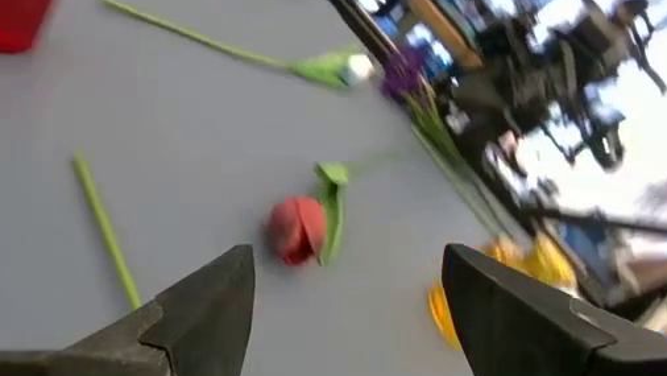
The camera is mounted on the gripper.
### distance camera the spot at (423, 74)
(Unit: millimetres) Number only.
650

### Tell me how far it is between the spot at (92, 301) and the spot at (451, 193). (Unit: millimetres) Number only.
486

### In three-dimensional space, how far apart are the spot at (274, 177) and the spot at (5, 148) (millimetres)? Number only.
171

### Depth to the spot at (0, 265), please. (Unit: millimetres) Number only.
156

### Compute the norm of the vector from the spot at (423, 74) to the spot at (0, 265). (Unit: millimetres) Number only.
594

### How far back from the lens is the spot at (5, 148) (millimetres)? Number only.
184

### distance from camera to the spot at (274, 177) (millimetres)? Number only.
319

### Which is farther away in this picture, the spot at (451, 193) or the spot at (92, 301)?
spot at (451, 193)

